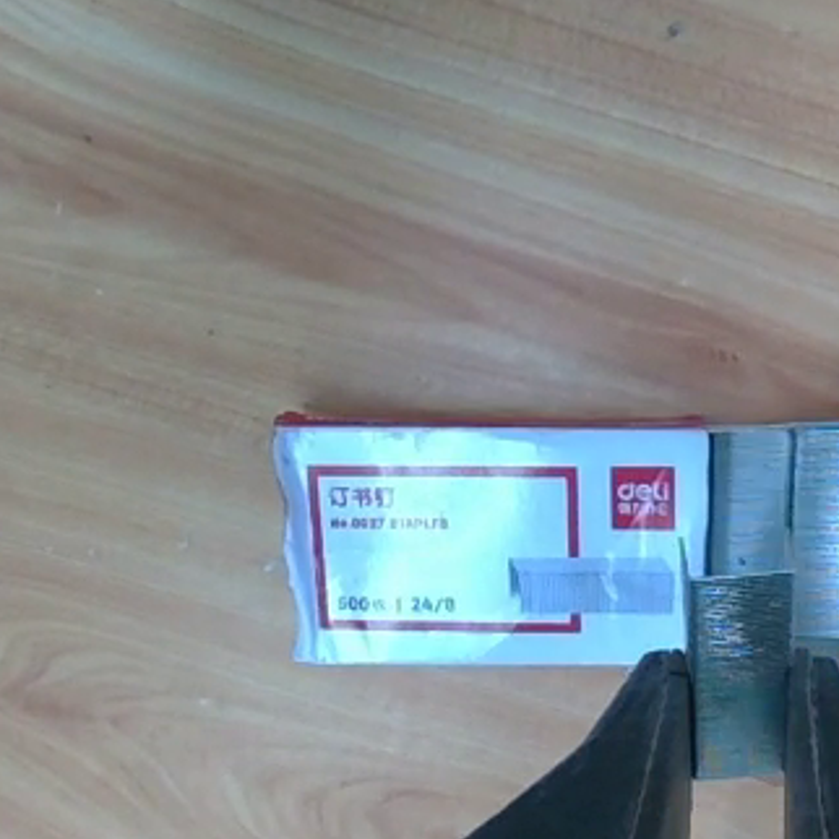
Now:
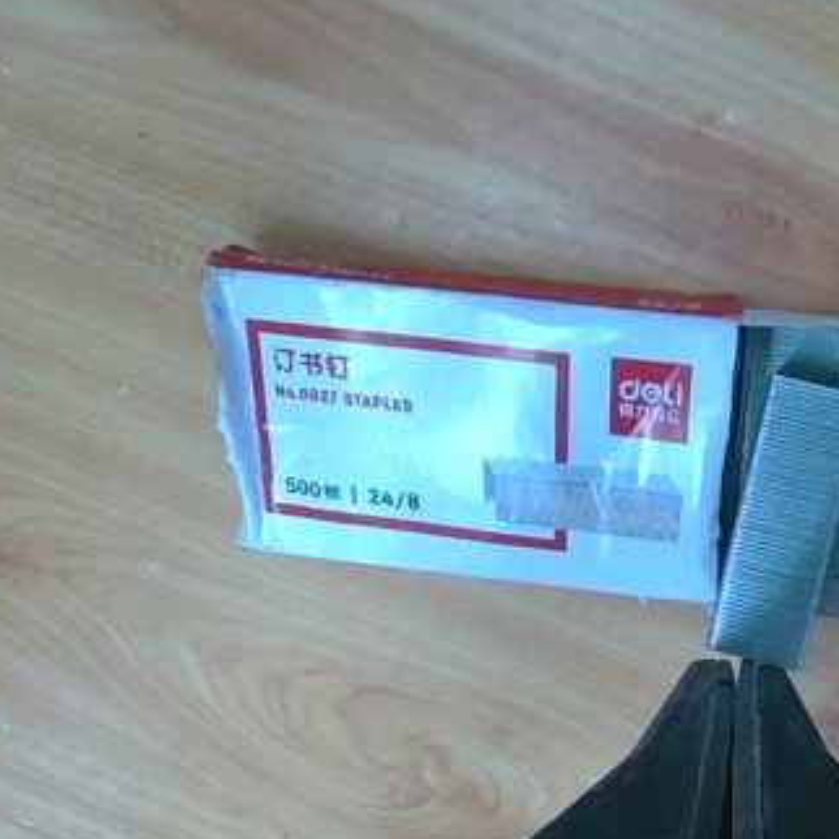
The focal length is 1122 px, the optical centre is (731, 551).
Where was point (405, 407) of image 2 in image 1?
[441, 525]
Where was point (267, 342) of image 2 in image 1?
[324, 483]
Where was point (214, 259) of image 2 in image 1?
[280, 420]
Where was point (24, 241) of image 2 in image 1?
[102, 426]
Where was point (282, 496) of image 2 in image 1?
[336, 613]
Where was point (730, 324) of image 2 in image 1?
[702, 432]
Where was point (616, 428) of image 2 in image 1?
[617, 524]
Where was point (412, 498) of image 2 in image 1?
[449, 602]
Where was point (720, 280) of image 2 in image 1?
[685, 404]
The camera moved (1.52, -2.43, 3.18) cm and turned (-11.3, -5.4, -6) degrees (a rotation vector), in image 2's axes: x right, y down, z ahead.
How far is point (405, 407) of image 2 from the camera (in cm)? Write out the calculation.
Same point in image 1: (441, 525)
Lens distortion: small
With the camera's turn undone = (441, 525) rotated by (11.3, 5.4, 6) degrees = (561, 277)
Shift in x = 561 - 405 = 156 px
Pixels from centre = 561 - 731 = -170 px
Depth = (focal length * move right - pixels from centre * move ahead) / shift = (1122 * 1.52 - (-170) * 3.18) / 156 = (1705.44 - (-540.6)) / 156 = 2246.04 / 156 = 14.4 cm
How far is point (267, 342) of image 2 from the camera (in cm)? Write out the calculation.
Same point in image 1: (324, 483)
Lens distortion: small
With the camera's turn undone = (324, 483) rotated by (11.3, 5.4, 6) degrees = (449, 223)
Shift in x = 449 - 267 = 182 px
Pixels from centre = 449 - 731 = -282 px
Depth = (focal length * move right - pixels from centre * move ahead) / shift = (1122 * 1.52 - (-282) * 3.18) / 182 = (1705.44 - (-896.76)) / 182 = 2602.2 / 182 = 14.3 cm
